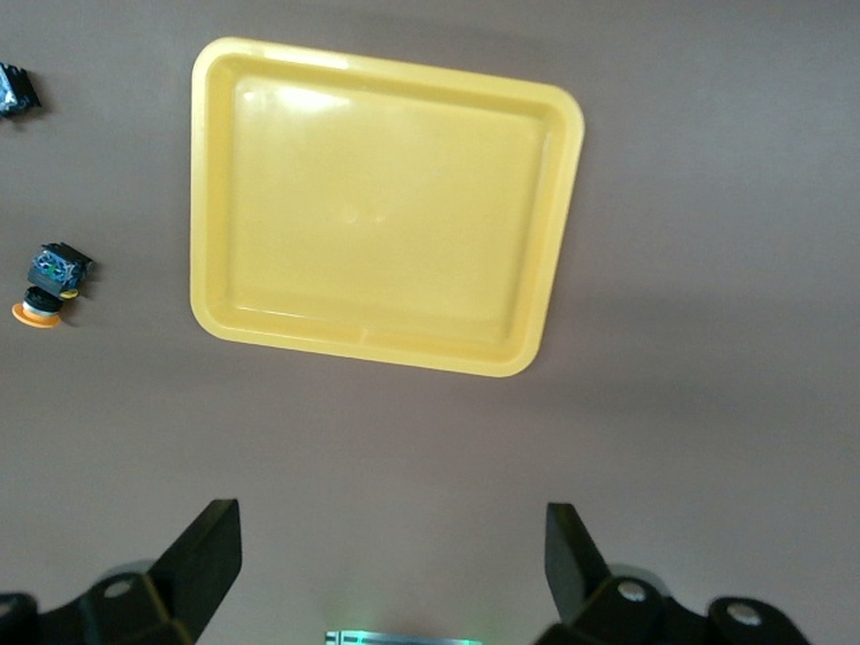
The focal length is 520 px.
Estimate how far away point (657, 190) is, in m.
0.48
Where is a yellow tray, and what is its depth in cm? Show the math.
Position in the image: (383, 202)
Edge pixels: (191, 182), (562, 237)
Apparent size = sqrt((562 - 191)^2 + (237 - 182)^2) = 375 px
True size ≈ 33.6 cm
Depth = focal length * true size / apparent size = 520 * 33.6 / 375 = 46.6 cm
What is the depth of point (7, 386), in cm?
55.0
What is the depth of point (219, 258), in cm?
49.8
